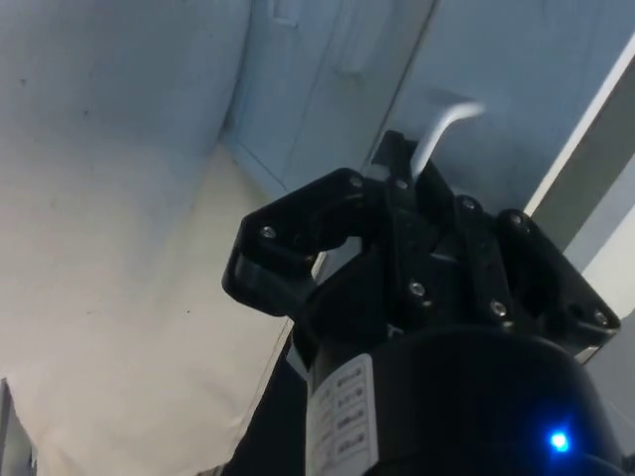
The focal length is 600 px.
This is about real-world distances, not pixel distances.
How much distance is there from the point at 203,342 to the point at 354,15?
20.06 inches

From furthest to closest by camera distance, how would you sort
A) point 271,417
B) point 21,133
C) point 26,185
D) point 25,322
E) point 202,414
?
1. point 271,417
2. point 202,414
3. point 25,322
4. point 26,185
5. point 21,133

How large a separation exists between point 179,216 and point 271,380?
1.567ft

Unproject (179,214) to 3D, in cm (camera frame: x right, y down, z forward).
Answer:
(-14.1, -3.4, 60.7)

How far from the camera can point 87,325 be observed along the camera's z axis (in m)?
0.637

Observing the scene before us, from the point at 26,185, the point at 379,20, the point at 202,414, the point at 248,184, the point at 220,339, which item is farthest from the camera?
the point at 202,414

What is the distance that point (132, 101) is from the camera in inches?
19.34

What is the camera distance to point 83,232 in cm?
55.0

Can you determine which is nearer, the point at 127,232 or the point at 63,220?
the point at 63,220

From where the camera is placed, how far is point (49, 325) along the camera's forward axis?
601 millimetres

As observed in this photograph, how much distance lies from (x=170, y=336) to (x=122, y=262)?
0.169 m

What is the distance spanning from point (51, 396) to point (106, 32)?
42.2 cm

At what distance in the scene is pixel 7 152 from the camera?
1.494 ft

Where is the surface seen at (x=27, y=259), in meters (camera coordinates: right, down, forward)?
(-0.255, 0.009, 0.532)

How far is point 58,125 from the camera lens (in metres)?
0.466

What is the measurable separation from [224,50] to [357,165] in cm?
16.1

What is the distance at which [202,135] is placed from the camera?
556mm

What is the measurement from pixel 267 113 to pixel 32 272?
254mm

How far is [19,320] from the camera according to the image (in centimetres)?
57.3

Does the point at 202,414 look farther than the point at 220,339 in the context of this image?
Yes

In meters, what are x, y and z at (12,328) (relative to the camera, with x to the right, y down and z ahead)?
(-0.289, 0.076, 0.574)

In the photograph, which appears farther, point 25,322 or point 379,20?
point 25,322

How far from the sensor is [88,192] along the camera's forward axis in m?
0.524
